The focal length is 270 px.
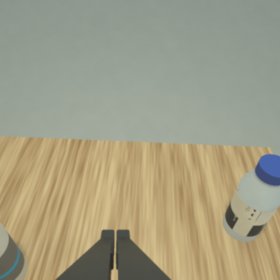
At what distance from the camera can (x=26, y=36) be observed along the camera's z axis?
228.8 centimetres

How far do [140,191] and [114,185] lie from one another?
0.04m

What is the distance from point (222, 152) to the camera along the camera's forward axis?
44.9 centimetres

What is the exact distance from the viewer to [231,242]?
34.2 centimetres

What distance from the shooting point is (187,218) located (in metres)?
0.36

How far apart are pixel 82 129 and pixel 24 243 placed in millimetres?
1144

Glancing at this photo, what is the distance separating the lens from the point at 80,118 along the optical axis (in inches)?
59.56

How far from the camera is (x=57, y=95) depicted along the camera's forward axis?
5.482 feet

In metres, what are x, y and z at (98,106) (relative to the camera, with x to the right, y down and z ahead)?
(-0.252, -0.202, 1.595)

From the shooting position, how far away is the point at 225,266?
0.32 metres

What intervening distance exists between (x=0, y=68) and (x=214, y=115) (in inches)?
60.57

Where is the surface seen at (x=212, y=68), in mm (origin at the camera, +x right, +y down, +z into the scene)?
(507, -501, 1915)

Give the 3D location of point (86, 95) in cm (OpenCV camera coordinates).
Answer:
(-33.8, -27.8, 167.0)

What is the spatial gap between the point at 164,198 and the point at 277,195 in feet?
0.49

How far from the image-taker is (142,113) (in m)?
1.55

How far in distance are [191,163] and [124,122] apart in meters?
1.08

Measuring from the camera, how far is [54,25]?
245.8cm
